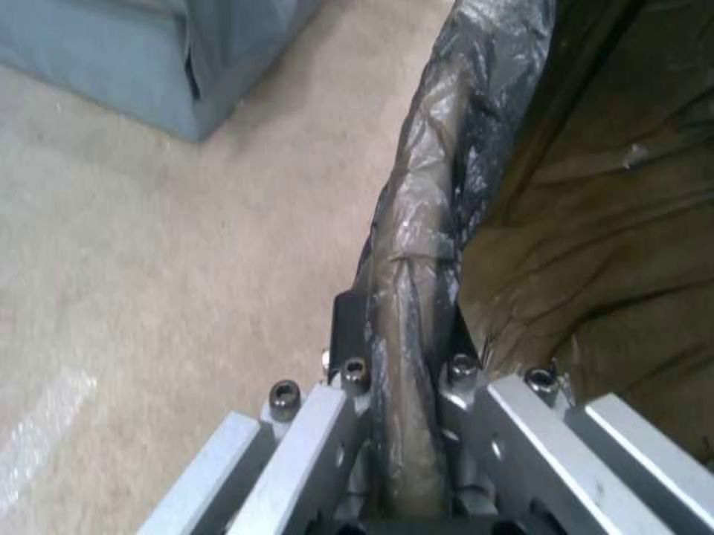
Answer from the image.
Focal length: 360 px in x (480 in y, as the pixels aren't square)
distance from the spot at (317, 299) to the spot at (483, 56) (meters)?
About 0.364 m

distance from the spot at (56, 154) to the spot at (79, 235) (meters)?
About 0.149 m

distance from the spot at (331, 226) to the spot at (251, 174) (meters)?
About 0.153 m

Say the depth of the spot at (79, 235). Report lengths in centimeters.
About 49.1 cm

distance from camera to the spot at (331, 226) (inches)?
About 21.9 in

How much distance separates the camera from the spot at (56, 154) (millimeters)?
About 561 mm

